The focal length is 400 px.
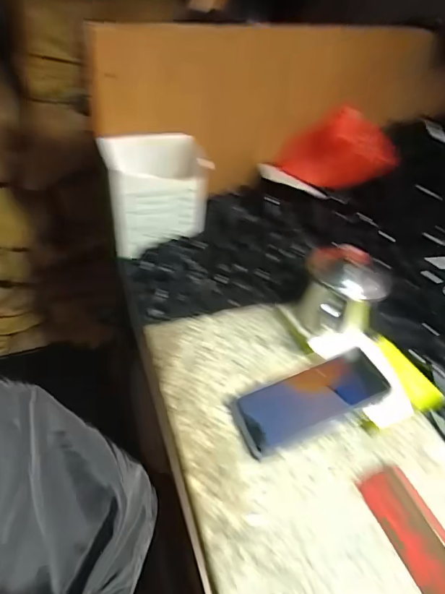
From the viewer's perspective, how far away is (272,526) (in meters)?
0.339

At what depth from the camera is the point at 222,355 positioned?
47.1 centimetres

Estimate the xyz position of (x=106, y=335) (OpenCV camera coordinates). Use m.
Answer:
(-0.353, 0.118, 1.231)

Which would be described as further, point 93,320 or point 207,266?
point 93,320

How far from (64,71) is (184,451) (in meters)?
0.874

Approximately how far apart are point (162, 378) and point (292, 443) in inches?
5.97

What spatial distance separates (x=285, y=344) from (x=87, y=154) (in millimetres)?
646

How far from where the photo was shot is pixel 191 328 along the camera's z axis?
0.499m

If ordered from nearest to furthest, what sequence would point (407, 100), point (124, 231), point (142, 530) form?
point (142, 530) < point (124, 231) < point (407, 100)

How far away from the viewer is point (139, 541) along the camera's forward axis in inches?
10.52

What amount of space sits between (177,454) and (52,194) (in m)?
0.781

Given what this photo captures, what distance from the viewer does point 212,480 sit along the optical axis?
36.3cm

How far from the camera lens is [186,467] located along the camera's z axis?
1.216 feet

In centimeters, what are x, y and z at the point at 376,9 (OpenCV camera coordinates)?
(26.8, -50.1, 70.6)

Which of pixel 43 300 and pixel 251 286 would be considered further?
pixel 43 300

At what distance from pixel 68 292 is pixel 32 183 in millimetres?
345

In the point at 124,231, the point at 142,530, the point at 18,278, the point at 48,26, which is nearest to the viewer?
the point at 142,530

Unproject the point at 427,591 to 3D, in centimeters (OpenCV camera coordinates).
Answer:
(15.8, 22.7, 31.2)

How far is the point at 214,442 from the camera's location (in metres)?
0.389

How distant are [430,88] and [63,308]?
104.9 cm

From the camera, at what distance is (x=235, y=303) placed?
543mm

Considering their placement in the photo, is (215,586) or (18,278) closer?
(215,586)

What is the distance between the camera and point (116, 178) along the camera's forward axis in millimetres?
502
